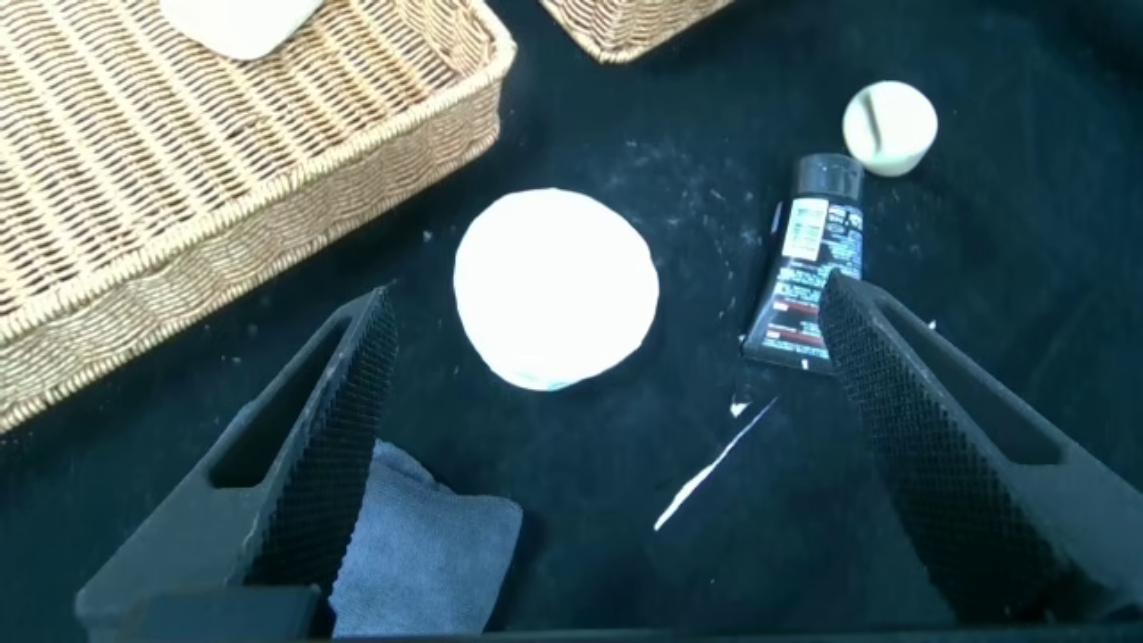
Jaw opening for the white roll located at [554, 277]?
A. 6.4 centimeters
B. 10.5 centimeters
B.
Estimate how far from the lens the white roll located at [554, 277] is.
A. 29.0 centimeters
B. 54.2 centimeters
A.
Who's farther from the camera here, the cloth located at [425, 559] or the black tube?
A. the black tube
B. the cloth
A.
